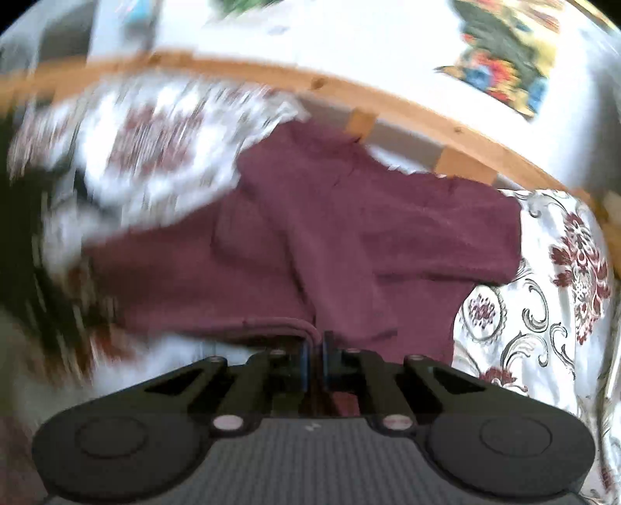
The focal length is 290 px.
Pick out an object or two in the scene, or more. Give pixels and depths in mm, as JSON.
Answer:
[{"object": "bright flowered cloth", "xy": [504, 58], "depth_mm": 373}]

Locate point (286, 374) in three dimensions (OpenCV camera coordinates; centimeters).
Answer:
(-0.9, 3.5, 9.1)

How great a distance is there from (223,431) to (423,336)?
24.0cm

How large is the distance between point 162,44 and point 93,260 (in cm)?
80.8

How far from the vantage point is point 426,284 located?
301mm

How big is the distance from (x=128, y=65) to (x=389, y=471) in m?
0.83

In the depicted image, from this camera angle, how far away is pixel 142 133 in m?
0.37

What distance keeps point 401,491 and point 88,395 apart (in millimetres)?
229

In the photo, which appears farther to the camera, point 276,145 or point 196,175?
point 276,145

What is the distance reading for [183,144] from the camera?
1.366ft

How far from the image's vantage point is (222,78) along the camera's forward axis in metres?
0.54

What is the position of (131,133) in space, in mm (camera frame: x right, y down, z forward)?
(-298, -221, 360)

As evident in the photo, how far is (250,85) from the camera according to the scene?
52.9 centimetres

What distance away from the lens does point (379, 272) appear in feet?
1.01

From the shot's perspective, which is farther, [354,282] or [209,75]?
[209,75]

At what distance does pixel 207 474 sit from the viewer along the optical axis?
0.126ft

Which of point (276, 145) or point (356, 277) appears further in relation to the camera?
point (276, 145)

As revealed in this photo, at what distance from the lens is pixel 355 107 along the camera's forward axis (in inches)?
19.66
